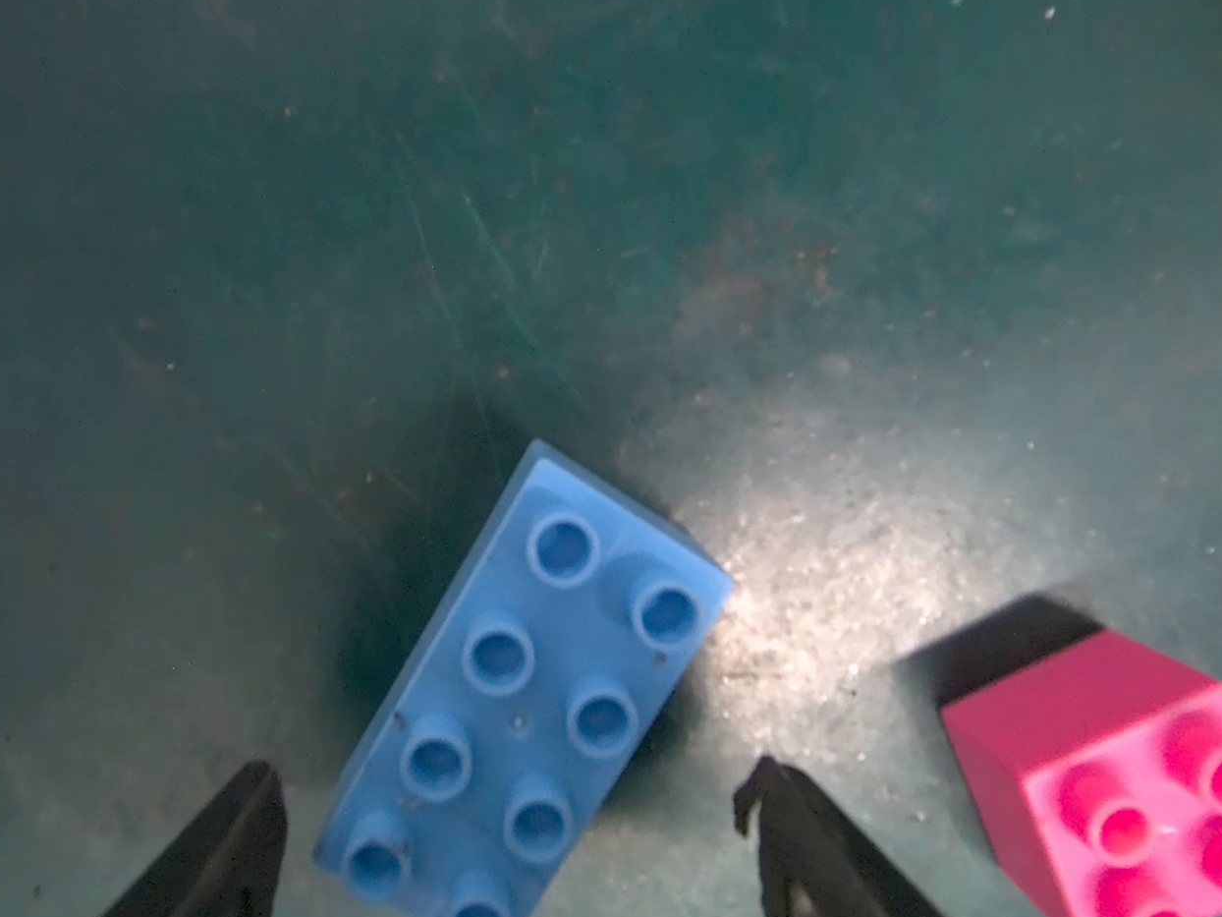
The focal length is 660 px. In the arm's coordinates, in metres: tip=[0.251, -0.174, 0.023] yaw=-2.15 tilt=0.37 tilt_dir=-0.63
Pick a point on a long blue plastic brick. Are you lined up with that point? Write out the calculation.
Long blue plastic brick: pixel (523, 700)
Spot straight below the gripper: (519, 811)
Error right in the image: about 0.000 m
Error up in the image: about 0.019 m
Image right, in the arm's axes = (cos(yaw), sin(yaw)) = (cos(-2.15), sin(-2.15)) = (-0.547, -0.837)
Image up, in the arm's axes = (-sin(yaw), cos(yaw)) = (0.837, -0.547)
Move = error right * image right + error up * image up = 0.000 * (-0.547, -0.837) + 0.019 * (0.837, -0.547) = (0.016, -0.010) m
New position = tip + move = (0.251, -0.174) + (0.016, -0.010) = (0.267, -0.184) m
Distance to move = sqrt(0.016^2 + (-0.010)^2) = 0.019 m
Lined up (within 0.02 m)? 0.019 < 0.02, so yes
